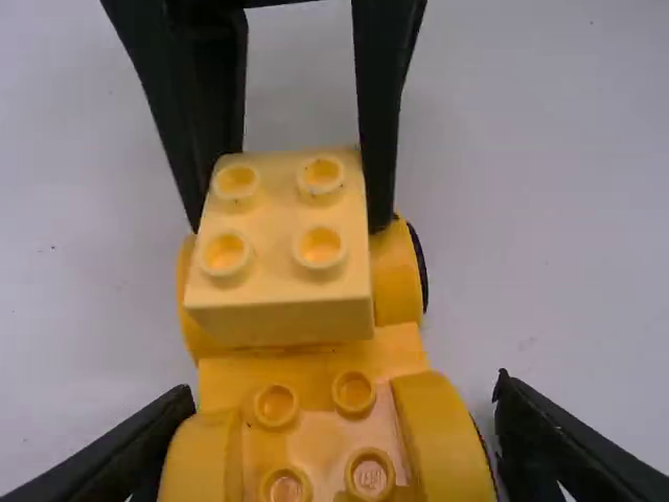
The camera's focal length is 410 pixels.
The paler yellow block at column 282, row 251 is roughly 3.1cm across.
